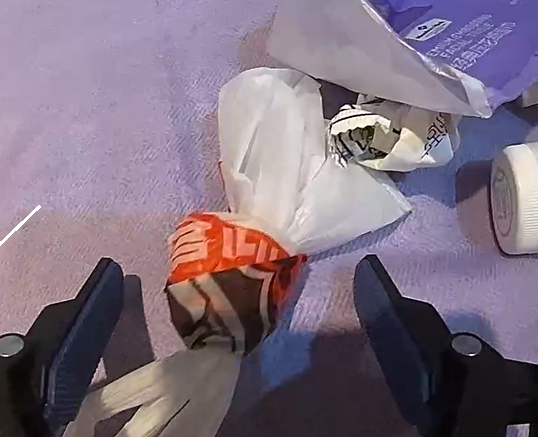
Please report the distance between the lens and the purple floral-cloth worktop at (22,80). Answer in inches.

6.0 in

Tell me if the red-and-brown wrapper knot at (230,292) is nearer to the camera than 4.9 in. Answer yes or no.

yes

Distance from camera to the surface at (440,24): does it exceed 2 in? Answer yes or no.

yes

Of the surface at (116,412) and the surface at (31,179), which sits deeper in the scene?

the surface at (31,179)

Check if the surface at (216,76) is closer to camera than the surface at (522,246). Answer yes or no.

no

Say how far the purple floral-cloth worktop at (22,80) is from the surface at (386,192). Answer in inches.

6.2 in

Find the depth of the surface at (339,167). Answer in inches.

4.8 in

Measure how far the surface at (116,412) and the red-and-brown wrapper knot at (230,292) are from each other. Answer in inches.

2.1 in

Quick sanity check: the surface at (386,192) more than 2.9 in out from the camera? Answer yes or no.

yes

